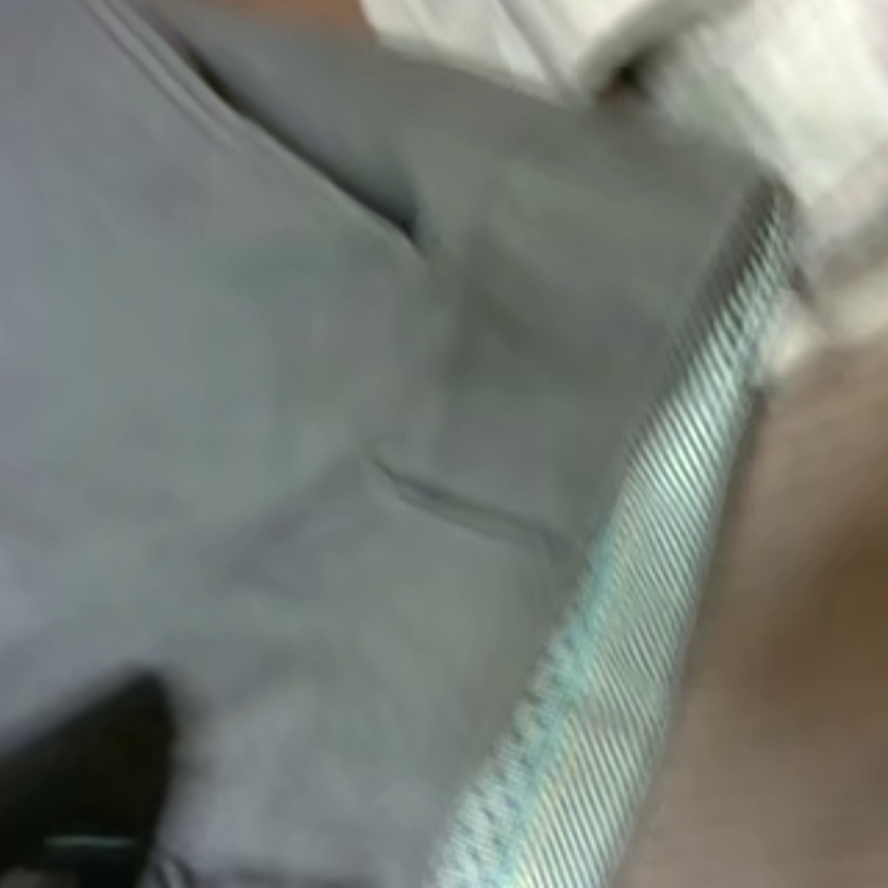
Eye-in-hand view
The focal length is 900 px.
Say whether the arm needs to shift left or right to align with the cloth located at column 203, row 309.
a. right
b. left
b
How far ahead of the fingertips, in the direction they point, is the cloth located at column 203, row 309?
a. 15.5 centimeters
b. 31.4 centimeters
a
